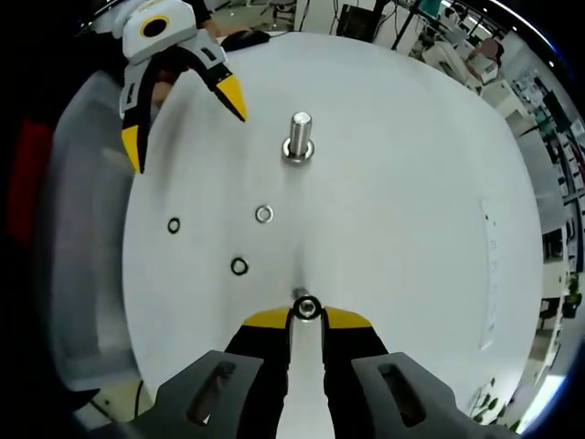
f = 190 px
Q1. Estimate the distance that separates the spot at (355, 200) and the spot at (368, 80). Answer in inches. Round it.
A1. 10

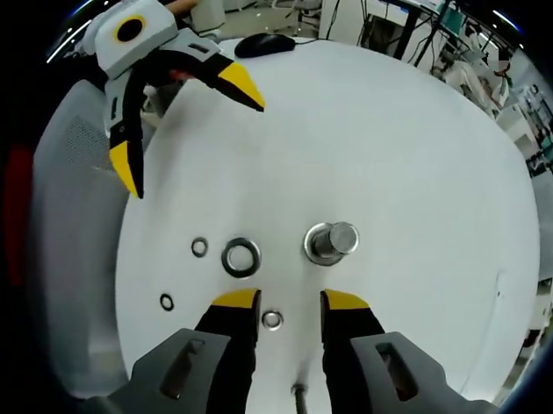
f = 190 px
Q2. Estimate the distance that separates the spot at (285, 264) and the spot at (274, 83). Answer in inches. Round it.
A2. 9

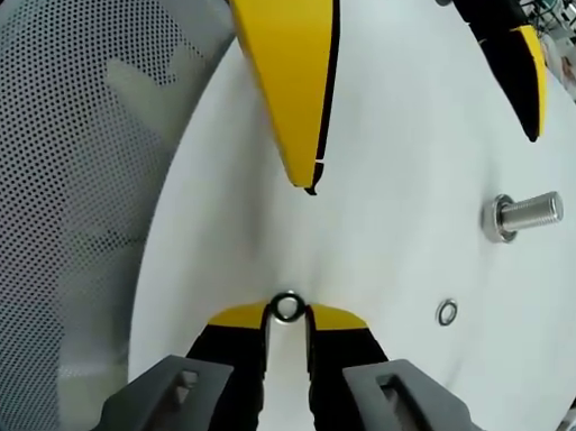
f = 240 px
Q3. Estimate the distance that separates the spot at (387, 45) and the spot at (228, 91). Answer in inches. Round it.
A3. 6

